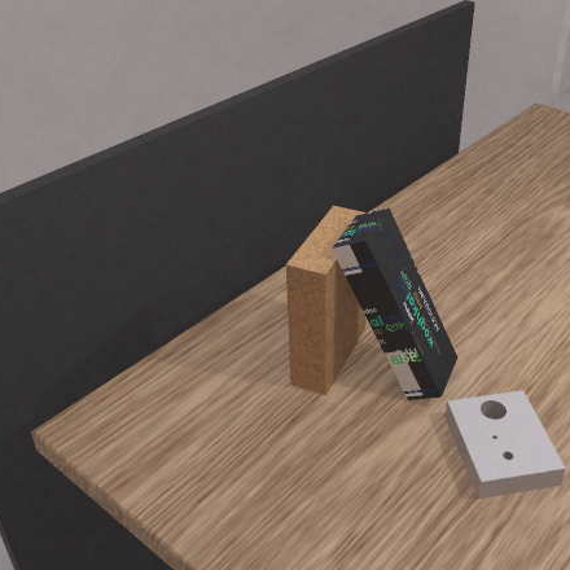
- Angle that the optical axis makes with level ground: 37 degrees
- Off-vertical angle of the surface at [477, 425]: 90 degrees
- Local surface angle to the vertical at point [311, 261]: 90 degrees
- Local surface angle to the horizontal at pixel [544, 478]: 89 degrees
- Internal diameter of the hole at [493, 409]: 0.025 m
